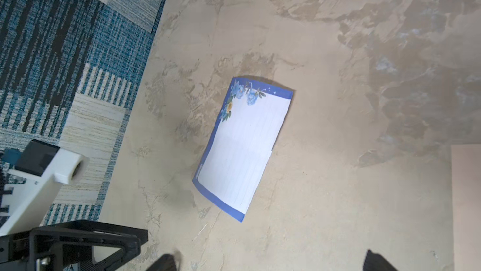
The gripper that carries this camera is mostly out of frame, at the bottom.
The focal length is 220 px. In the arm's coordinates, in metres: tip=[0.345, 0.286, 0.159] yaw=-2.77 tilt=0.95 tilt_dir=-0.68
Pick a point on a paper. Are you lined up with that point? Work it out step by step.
Paper: pixel (255, 105)
Where the gripper would land, going straight down: (356, 242)
Error right in the image ≈ -0.113 m
Error up in the image ≈ 0.161 m
Image right, in the arm's axes = (cos(yaw), sin(yaw)) = (cos(-2.77), sin(-2.77)) = (-0.932, -0.363)
Image up, in the arm's axes = (-sin(yaw), cos(yaw)) = (0.363, -0.932)
Move = error right * image right + error up * image up = -0.113 * (-0.932, -0.363) + 0.161 * (0.363, -0.932) = (0.164, -0.109) m
New position = tip + move = (0.345, 0.286) + (0.164, -0.109) = (0.509, 0.177) m
Distance to move = sqrt(0.164^2 + (-0.109)^2) = 0.197 m
Lined up (within 0.02 m)? 0.197 >= 0.02, so no
